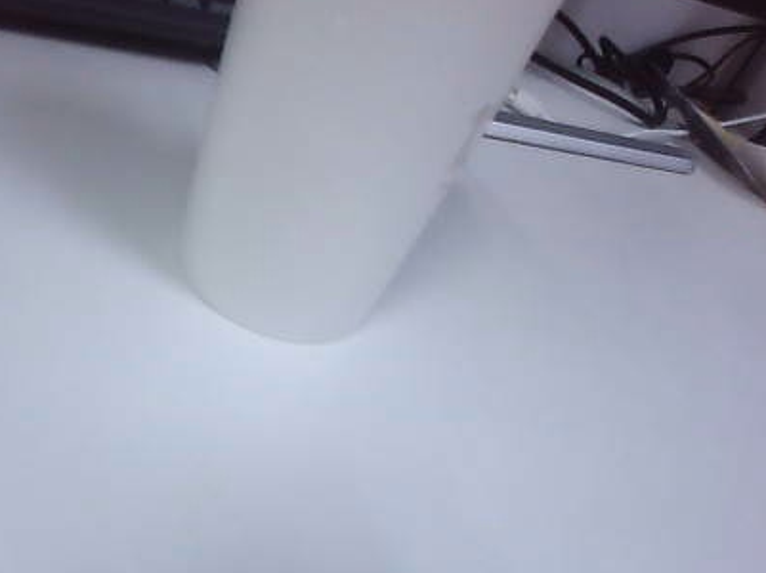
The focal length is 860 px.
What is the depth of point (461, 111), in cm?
22.9
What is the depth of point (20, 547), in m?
0.188
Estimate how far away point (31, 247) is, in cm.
26.7
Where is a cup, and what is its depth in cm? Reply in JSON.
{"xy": [384, 33], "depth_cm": 21.0}
